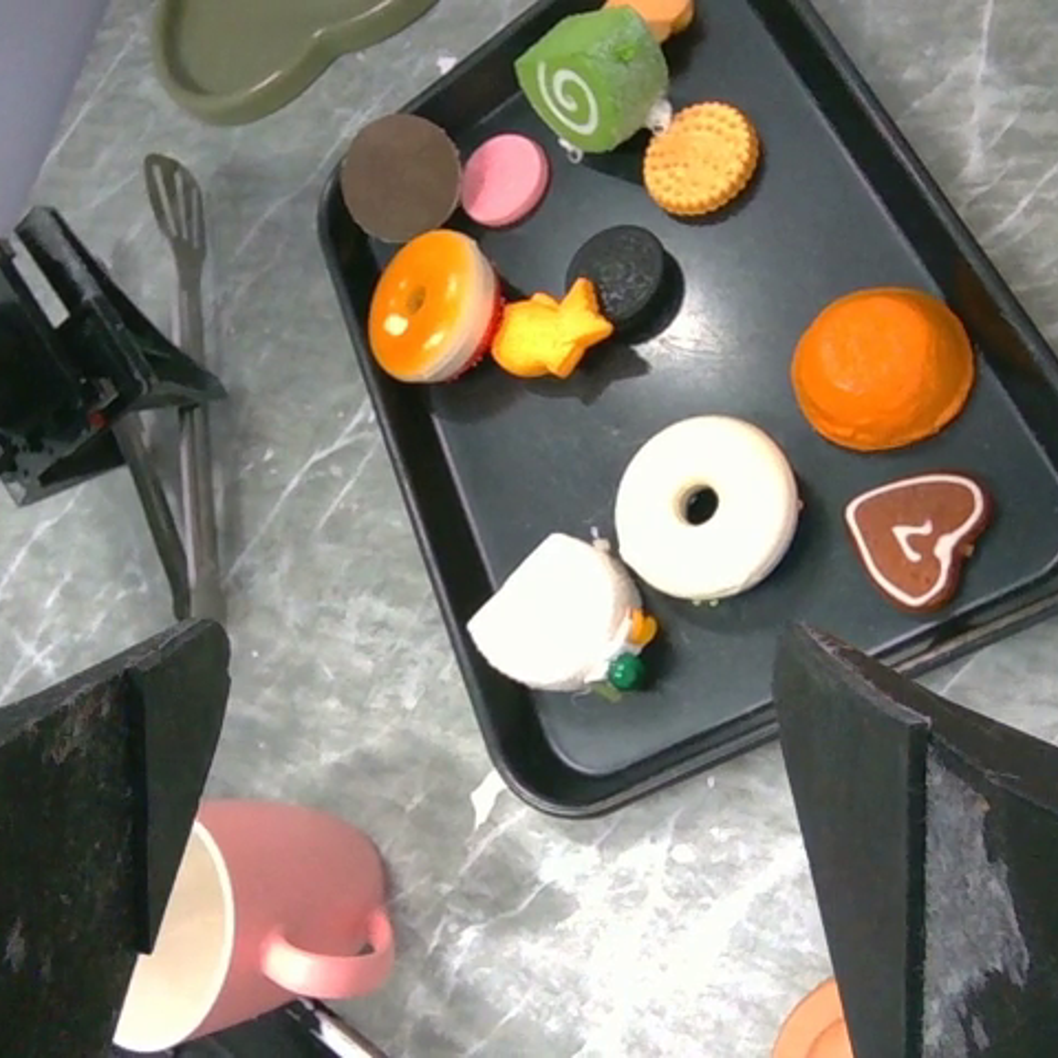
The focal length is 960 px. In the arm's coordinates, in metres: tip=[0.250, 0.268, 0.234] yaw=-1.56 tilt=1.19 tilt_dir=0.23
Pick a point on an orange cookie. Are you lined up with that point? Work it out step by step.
Orange cookie: at (702, 155)
Spot straight below the gripper: (819, 723)
Gap right in the image ≈ -0.026 m
Gap up in the image ≈ 0.230 m
Image right, in the arm's axes = (cos(yaw), sin(yaw)) = (cos(-1.56), sin(-1.56)) = (0.011, -1.000)
Image up, in the arm's axes = (-sin(yaw), cos(yaw)) = (1.000, 0.011)
Move = gap right × image right + gap up × image up = -0.026 × (0.011, -1.000) + 0.230 × (1.000, 0.011) = (0.230, 0.029) m
New position = tip + move = (0.250, 0.268) + (0.230, 0.029) = (0.480, 0.297) m
Distance to move = √(0.230² + 0.029²) = 0.232 m
Lined up (within 0.02 m)? 0.232 ≥ 0.02, so no
